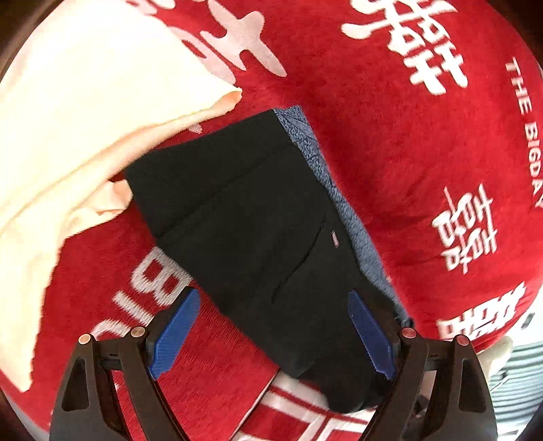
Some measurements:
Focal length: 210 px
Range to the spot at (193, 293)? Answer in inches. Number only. 4.1
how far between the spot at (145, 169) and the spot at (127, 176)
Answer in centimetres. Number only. 1.3
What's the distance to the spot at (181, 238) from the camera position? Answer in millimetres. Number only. 121
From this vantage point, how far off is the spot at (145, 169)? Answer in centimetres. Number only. 10.9
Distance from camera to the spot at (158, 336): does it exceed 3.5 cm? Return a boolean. true
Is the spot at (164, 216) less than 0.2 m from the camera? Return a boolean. true
